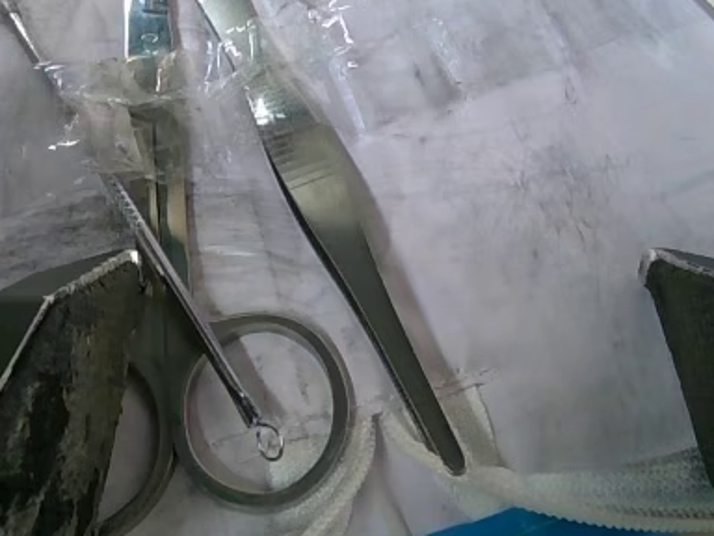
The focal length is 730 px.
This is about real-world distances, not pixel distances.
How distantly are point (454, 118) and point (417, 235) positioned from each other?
0.024 metres

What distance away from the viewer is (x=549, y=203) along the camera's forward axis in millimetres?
114

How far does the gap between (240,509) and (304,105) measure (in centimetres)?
6.6

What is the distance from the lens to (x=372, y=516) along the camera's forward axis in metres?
0.093

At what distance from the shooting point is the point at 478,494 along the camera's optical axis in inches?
3.71

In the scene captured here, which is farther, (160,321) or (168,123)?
(168,123)

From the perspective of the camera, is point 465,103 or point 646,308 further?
point 465,103

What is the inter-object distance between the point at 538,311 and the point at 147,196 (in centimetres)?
6.3

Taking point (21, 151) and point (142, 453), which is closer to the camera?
point (142, 453)

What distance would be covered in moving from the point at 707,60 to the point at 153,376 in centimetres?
10.4

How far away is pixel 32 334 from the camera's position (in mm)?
68

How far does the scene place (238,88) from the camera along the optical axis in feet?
0.418

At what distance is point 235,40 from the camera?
134mm

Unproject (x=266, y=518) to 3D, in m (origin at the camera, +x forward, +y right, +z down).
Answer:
(0.091, -0.011, 0.031)

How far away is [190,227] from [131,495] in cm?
4.1

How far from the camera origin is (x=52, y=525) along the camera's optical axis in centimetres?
7.0

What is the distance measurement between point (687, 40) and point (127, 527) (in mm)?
117

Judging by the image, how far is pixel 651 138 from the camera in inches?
4.64

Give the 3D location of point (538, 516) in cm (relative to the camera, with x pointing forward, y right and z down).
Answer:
(9.2, 2.2, 3.0)

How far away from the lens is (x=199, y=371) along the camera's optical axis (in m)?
0.099

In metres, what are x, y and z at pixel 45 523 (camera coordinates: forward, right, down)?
(0.068, -0.029, 0.024)
